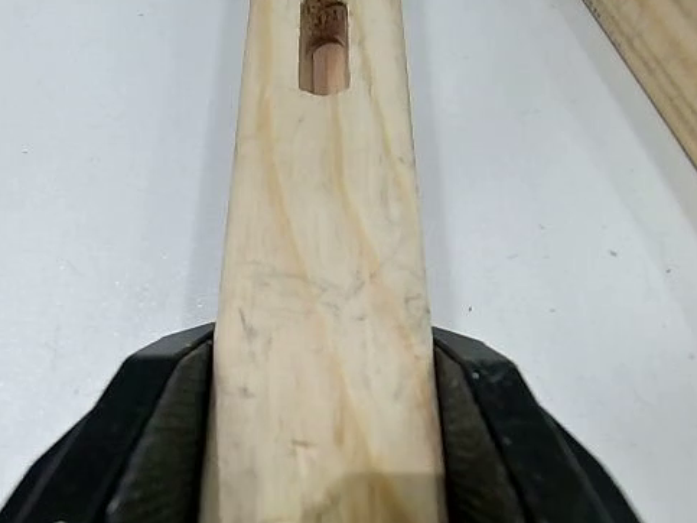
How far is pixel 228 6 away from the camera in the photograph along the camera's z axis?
161 millimetres

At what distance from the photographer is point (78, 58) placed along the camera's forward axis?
0.144 m

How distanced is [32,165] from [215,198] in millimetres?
52

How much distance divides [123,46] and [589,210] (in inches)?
5.96

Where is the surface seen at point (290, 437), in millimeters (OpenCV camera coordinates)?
(-9, 29, 68)

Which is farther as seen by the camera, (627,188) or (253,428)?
(627,188)

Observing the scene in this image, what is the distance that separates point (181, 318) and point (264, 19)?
7.6cm

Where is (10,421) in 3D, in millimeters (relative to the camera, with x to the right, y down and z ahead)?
(-75, 35, 91)

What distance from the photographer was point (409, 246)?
0.088 meters

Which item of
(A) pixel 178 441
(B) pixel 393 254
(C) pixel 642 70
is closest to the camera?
(A) pixel 178 441

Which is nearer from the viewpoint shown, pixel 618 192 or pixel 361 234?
pixel 361 234

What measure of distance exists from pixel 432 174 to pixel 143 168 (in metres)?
0.082

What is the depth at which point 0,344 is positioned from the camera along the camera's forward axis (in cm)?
9.9

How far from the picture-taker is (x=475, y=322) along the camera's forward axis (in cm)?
10.9

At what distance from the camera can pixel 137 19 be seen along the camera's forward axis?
154mm

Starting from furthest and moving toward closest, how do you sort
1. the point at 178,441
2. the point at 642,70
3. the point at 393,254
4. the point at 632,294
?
the point at 642,70 → the point at 632,294 → the point at 393,254 → the point at 178,441

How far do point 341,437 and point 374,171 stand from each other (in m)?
0.055

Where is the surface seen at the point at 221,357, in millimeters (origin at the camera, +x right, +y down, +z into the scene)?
(-23, 17, 76)

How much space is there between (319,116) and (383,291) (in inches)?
1.74

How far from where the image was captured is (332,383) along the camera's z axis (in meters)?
0.073

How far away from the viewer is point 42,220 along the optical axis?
0.116 m

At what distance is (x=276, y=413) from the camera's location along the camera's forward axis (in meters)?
0.070
